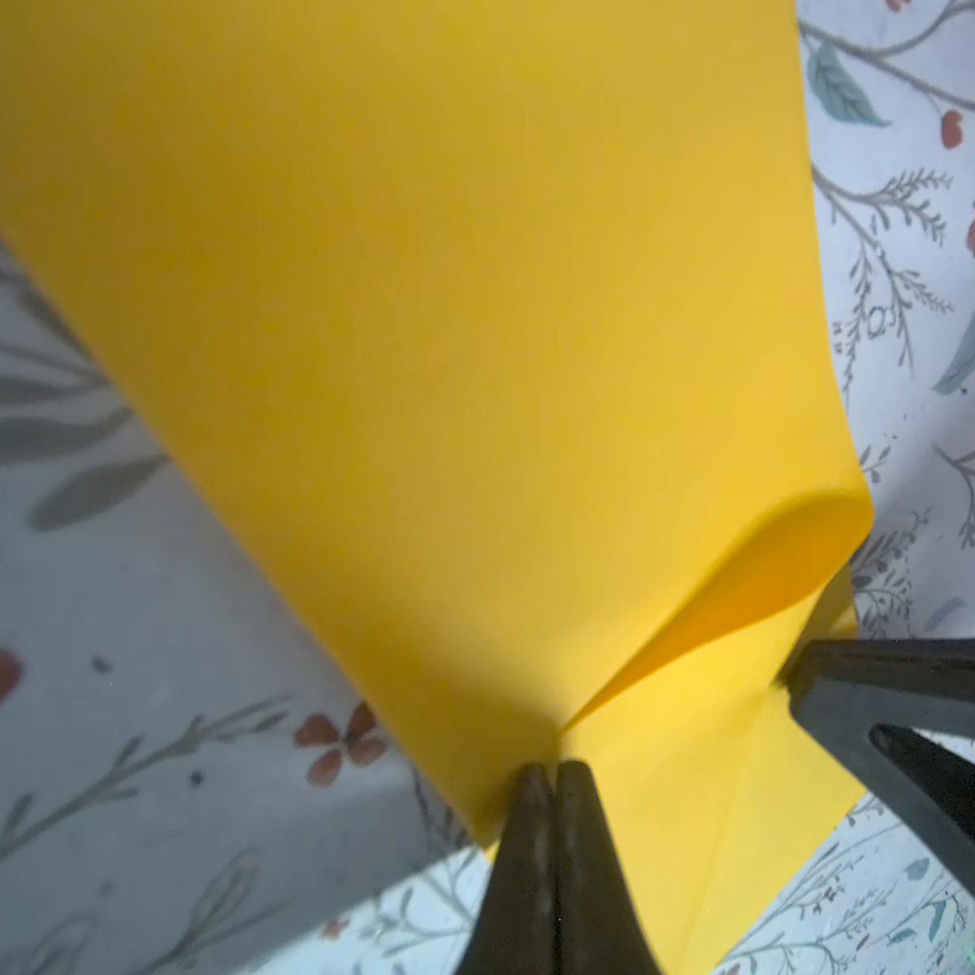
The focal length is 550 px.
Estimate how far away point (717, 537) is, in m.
0.10
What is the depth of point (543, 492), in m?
0.08
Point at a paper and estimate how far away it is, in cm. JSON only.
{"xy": [422, 249], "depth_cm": 6.3}
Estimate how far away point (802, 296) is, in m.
0.10
